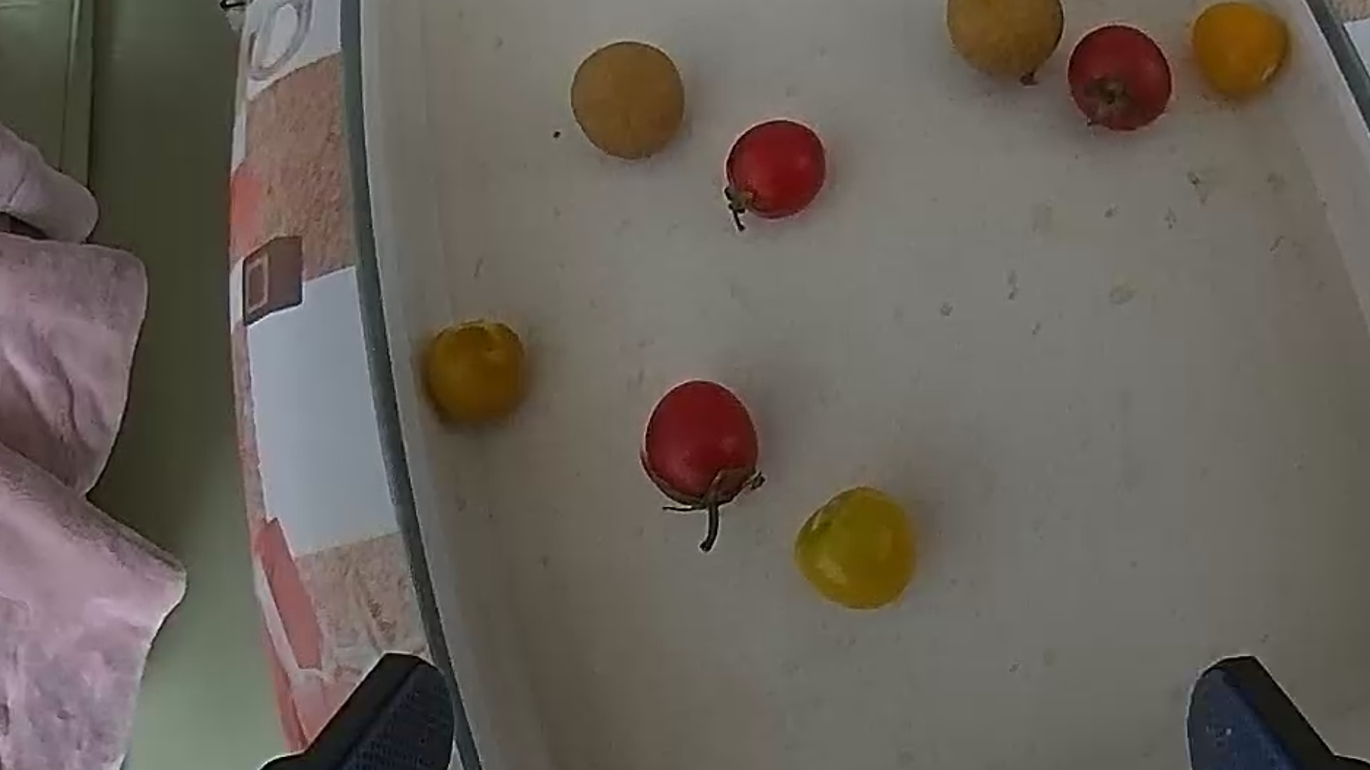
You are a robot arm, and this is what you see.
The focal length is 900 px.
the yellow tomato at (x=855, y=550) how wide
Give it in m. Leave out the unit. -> 0.022
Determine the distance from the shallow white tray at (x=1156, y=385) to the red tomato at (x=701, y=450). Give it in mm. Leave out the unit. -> 94
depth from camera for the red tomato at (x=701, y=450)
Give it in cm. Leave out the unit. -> 16.7
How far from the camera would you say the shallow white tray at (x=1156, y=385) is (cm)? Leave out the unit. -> 18.0
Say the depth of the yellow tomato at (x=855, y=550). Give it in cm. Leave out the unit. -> 16.3
